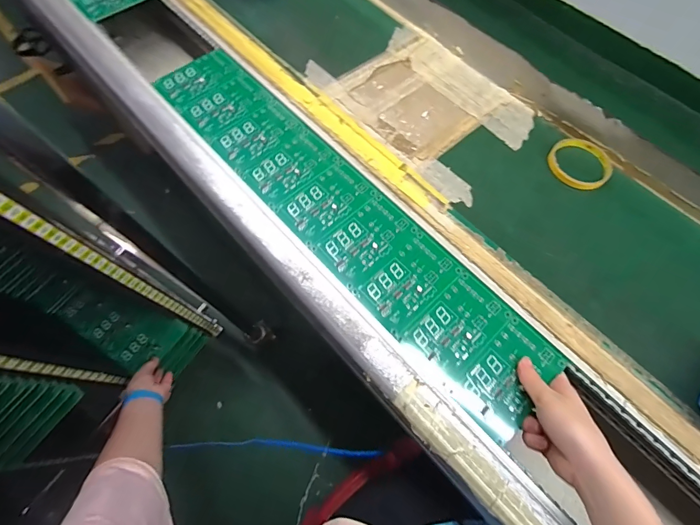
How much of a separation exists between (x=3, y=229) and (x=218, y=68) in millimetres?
435

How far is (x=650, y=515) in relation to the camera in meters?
0.27

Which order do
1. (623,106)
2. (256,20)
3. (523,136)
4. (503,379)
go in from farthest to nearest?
(623,106) > (256,20) > (523,136) > (503,379)

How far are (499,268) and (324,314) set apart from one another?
218 millimetres

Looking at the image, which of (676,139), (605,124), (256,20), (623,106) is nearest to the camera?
(605,124)

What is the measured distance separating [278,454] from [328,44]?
102.7 centimetres

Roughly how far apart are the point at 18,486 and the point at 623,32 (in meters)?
2.51

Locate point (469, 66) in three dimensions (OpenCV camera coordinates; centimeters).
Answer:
(19.9, -32.5, 59.1)

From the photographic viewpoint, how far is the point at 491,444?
0.36 metres

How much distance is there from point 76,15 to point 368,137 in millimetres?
549

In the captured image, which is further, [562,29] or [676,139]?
[562,29]

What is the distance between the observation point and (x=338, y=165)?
1.711 feet

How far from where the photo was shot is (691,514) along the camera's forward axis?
1.793ft

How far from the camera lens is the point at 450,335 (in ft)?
1.38

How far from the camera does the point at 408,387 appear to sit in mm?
392

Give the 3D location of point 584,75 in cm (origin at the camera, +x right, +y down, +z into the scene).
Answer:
(119.3, -94.6, 176.1)

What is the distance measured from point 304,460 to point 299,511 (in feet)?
0.37

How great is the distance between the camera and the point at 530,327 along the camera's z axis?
0.42 m

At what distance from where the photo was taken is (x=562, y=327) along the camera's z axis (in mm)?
409

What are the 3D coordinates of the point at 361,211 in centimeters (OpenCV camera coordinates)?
(1.8, -6.8, 49.1)

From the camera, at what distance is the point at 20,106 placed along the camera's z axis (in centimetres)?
164.5

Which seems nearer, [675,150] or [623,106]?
[675,150]

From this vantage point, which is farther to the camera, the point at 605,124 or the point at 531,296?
the point at 605,124
